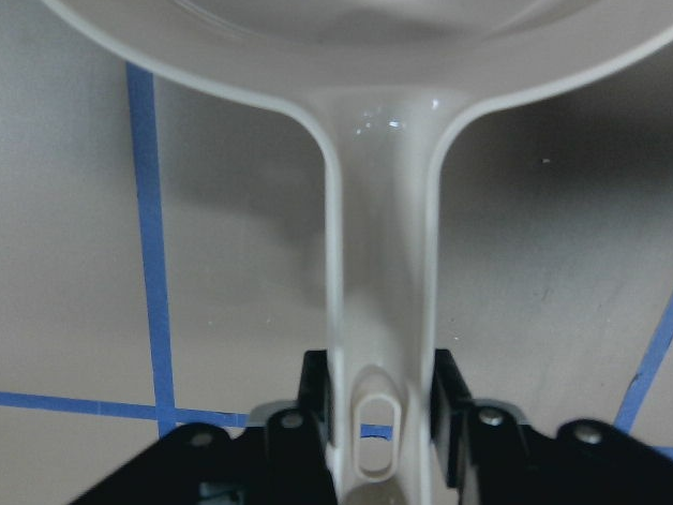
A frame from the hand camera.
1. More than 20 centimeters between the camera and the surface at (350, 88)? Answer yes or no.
No.
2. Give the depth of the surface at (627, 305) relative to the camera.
23 centimeters.
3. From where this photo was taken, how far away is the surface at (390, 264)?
16 centimeters.
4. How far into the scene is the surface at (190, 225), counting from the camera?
21 centimeters.
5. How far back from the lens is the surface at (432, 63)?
18 centimeters.
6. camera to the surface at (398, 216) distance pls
16 centimeters.
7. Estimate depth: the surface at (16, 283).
23 centimeters.
